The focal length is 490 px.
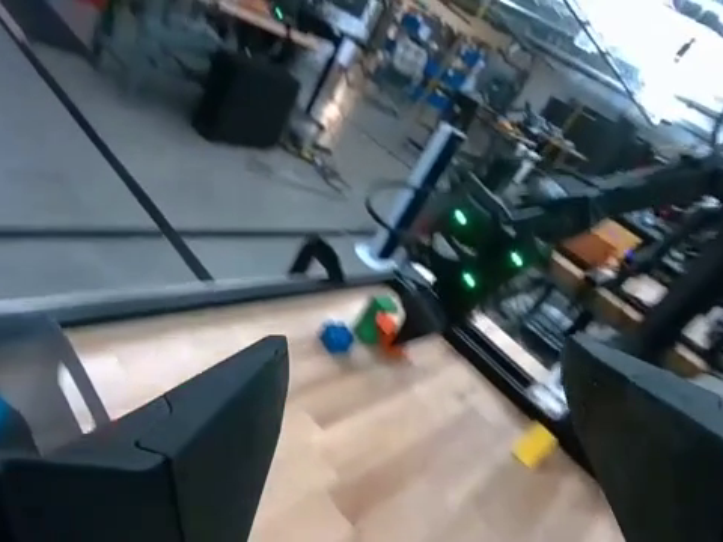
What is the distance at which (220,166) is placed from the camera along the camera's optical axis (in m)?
3.22

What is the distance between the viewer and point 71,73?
10.760 ft

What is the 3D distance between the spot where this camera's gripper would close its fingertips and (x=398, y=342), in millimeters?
539

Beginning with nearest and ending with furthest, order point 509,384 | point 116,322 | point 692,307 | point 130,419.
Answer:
1. point 130,419
2. point 116,322
3. point 692,307
4. point 509,384

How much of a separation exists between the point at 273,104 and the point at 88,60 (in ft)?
4.55

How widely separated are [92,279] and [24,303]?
5.039 ft

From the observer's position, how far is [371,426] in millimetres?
527

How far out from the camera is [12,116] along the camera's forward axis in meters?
2.47

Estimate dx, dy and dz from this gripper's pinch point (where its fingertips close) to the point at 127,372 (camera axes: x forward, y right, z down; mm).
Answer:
(325, -219, 69)

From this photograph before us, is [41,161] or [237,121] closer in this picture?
[41,161]

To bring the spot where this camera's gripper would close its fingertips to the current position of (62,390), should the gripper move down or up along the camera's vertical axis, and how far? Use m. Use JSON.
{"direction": "down", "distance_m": 0.074}

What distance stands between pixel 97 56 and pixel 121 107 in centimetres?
76.4

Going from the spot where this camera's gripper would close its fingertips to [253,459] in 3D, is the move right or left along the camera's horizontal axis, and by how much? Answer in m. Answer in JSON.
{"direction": "left", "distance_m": 0.034}

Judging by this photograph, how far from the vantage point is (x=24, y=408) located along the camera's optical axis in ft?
1.19

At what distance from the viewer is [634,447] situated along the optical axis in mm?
78

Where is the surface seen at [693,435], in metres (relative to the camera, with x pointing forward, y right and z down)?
(0.065, 0.046, 0.023)

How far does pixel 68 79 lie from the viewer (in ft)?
10.49

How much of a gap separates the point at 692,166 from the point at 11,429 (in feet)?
2.14

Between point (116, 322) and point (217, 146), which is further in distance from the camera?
point (217, 146)

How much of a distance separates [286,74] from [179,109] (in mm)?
890

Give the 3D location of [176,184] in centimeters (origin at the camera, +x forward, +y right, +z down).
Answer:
(270.2, -99.8, -47.0)

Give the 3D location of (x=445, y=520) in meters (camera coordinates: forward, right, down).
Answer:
(0.467, 0.082, 0.243)

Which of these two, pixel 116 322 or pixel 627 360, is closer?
pixel 627 360

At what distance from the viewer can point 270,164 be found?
3.67 meters

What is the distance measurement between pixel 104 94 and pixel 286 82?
1.19 metres

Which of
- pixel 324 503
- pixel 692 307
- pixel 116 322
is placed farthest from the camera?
pixel 692 307

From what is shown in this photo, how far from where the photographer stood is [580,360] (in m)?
0.10
